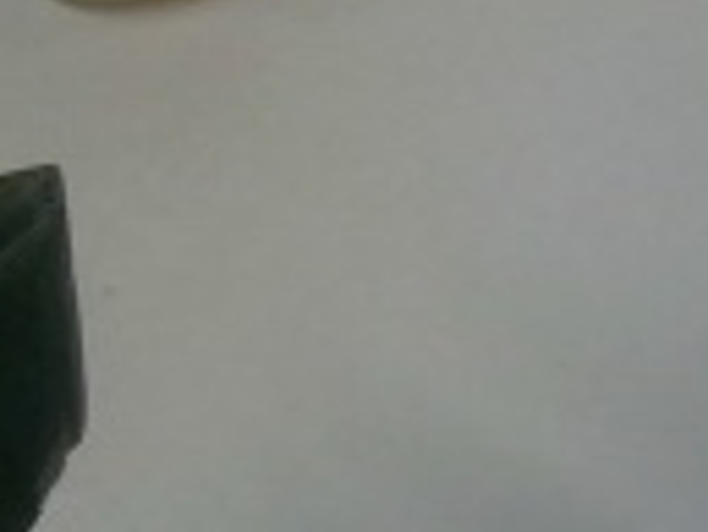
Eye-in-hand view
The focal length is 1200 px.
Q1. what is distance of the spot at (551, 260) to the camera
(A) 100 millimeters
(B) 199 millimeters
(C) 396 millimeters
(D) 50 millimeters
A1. B

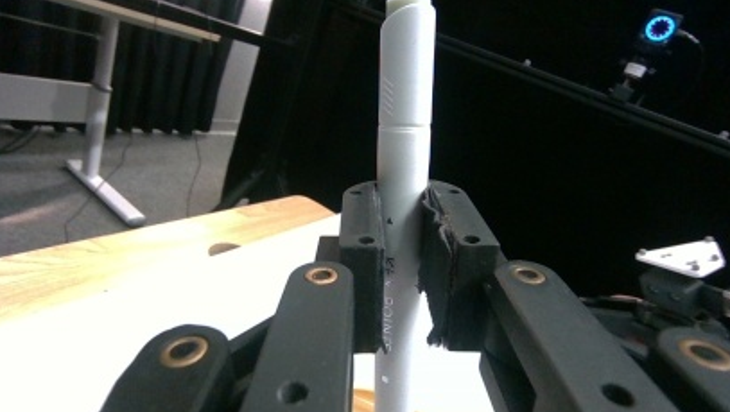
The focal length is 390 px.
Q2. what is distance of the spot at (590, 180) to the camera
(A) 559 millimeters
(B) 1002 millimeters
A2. B

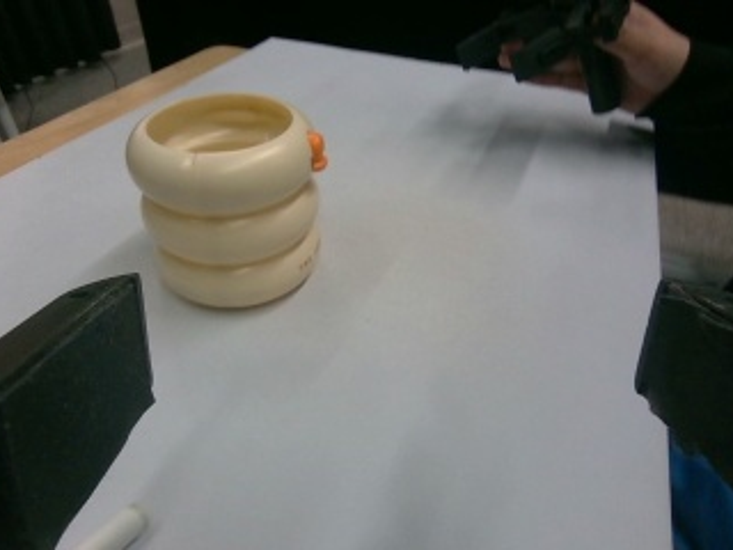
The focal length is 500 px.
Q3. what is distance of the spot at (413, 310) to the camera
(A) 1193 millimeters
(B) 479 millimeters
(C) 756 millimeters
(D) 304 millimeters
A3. D

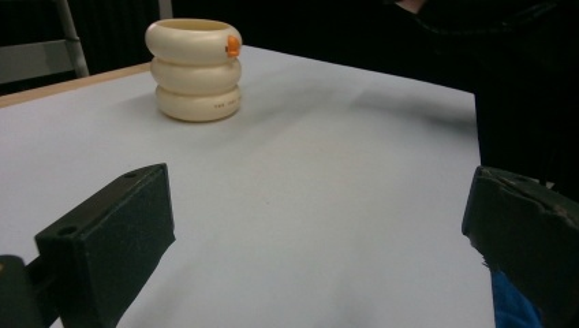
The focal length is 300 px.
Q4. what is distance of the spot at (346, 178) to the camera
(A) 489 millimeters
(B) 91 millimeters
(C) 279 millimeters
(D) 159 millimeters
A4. C

